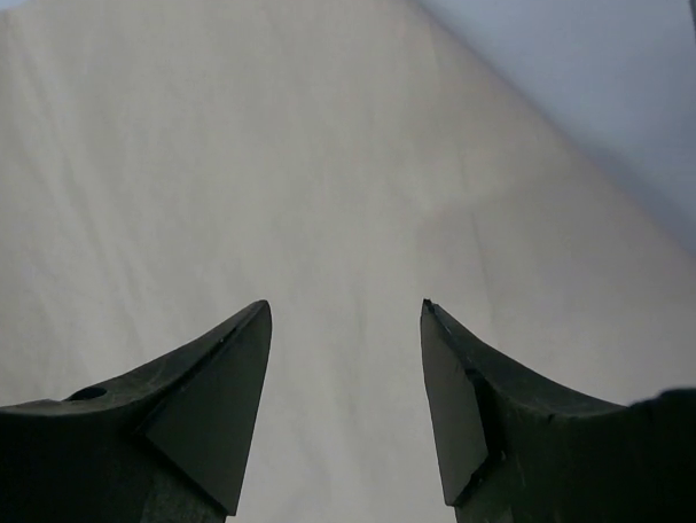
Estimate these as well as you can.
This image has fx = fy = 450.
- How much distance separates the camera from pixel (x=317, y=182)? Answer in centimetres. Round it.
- About 29 centimetres from the camera.
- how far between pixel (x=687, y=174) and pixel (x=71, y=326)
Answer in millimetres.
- Roughly 427 millimetres.
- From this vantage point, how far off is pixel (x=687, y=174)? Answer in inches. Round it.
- Its depth is about 10 inches.
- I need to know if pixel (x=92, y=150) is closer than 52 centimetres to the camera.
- yep
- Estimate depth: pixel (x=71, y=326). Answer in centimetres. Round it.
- Its depth is about 34 centimetres.
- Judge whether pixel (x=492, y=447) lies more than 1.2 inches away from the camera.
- yep
